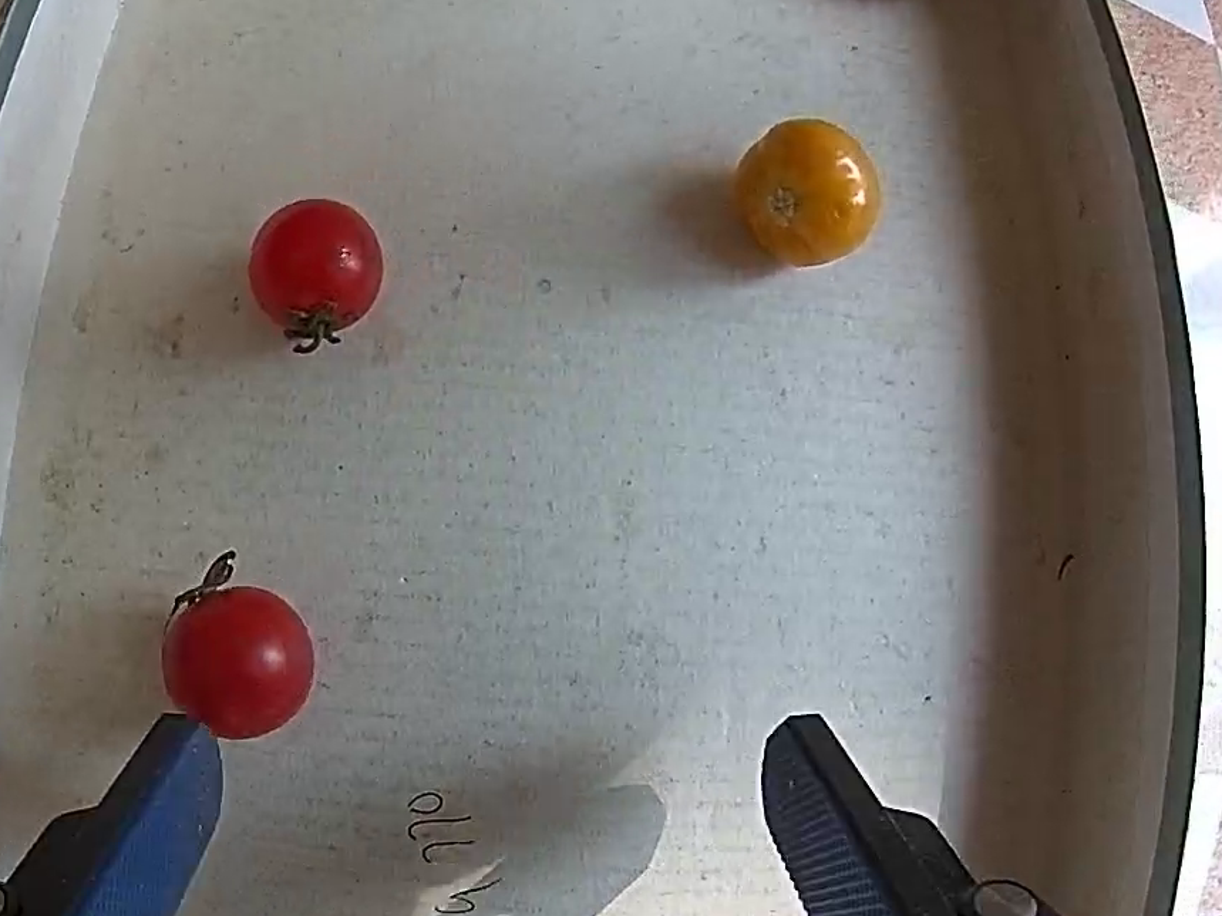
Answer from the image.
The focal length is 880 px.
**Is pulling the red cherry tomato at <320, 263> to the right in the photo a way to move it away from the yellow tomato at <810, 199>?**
no

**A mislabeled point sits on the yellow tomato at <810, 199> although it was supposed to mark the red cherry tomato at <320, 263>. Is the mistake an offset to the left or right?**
right

